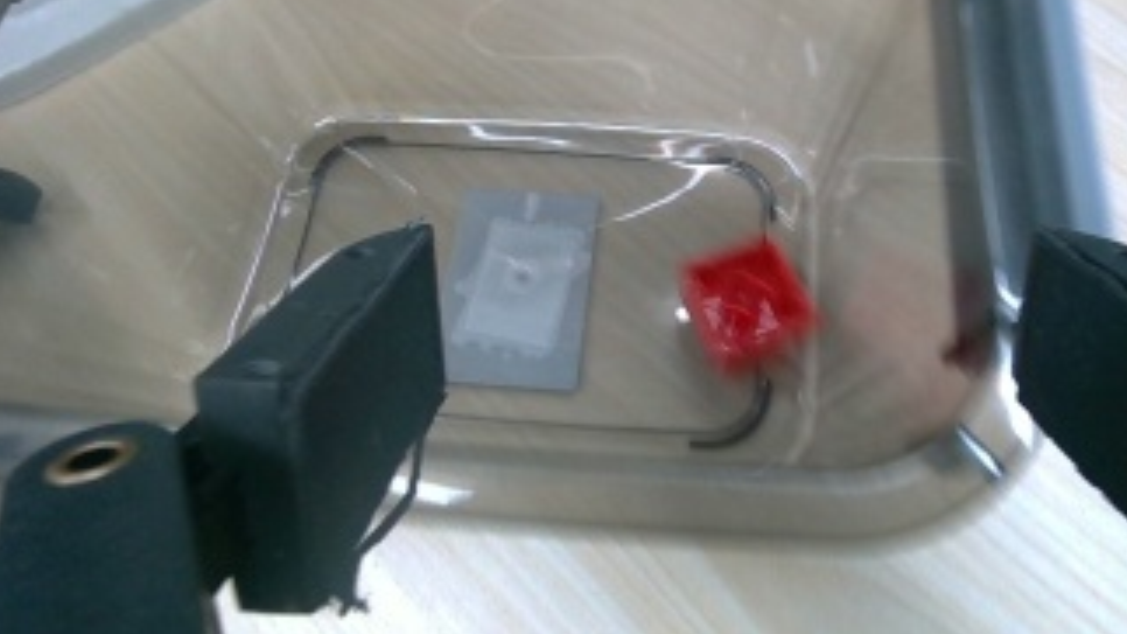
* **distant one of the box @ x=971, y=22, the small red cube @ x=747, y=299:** small red cube
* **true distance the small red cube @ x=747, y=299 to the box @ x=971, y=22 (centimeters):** 11.9
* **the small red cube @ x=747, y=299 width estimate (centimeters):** 3.6
